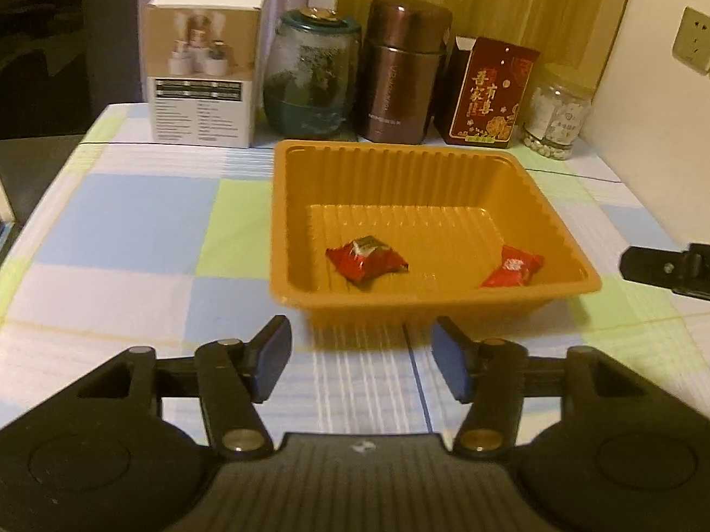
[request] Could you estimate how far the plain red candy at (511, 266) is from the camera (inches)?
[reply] It's 14.1 inches away.
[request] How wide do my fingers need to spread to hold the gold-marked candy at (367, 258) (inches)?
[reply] I'd estimate 1.5 inches.
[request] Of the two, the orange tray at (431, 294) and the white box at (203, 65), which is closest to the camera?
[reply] The nearer one is the orange tray.
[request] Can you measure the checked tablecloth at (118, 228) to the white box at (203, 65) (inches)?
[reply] About 8.0 inches apart.
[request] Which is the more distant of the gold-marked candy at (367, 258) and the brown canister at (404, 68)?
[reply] Probably the brown canister.
